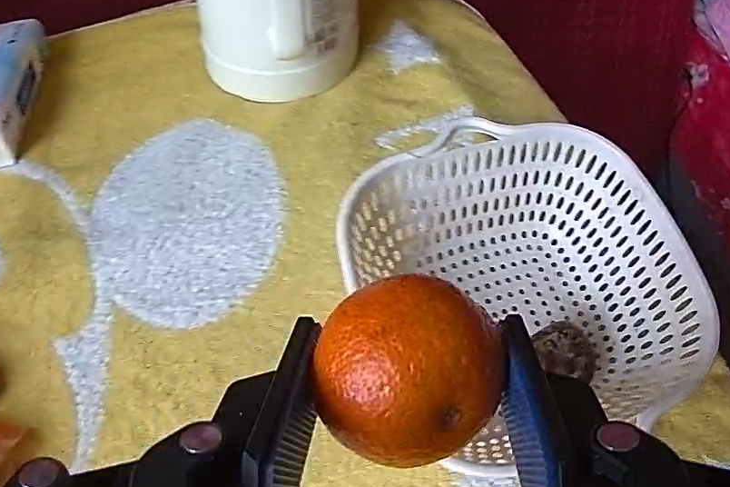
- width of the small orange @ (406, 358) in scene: 37 millimetres.
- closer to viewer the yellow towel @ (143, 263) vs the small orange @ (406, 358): The small orange.
